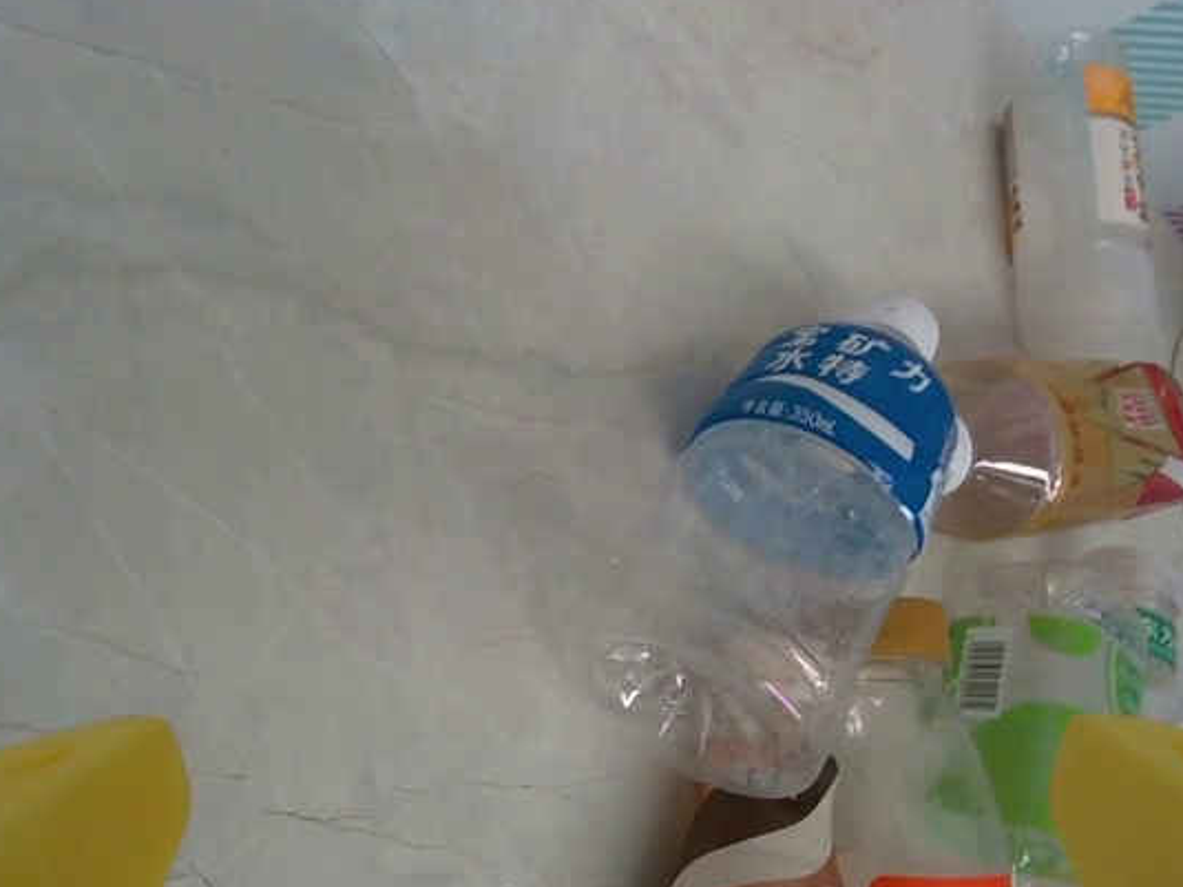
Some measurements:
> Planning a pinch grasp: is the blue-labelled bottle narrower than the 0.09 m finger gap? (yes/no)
yes
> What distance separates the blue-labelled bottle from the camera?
It's 0.193 m away.
